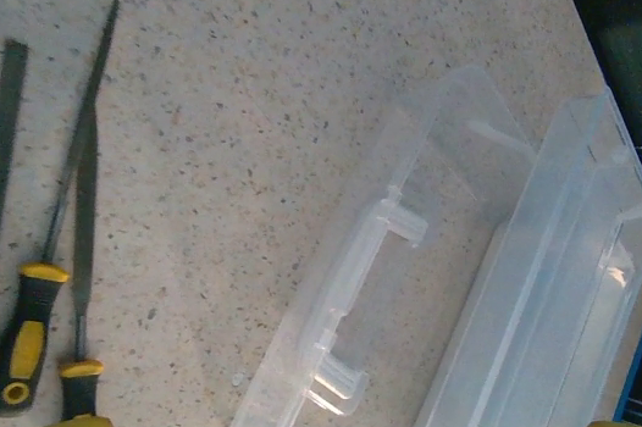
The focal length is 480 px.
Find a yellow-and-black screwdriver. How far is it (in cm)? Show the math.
Location: (16, 372)
Opposite edges: (3, 415), (116, 16)
Size in the image = √((116 − 3)² + (415 − 16)²) = 415 px
True size ≈ 16.6 cm
Distance from the camera = focal length × true size / size in the image = 480 × 16.6 / 415 = 19.2 cm
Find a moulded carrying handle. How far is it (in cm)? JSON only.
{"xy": [344, 382], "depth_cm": 30.7}
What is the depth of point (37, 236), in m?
0.19
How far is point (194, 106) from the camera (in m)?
0.22
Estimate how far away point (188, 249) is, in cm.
23.3
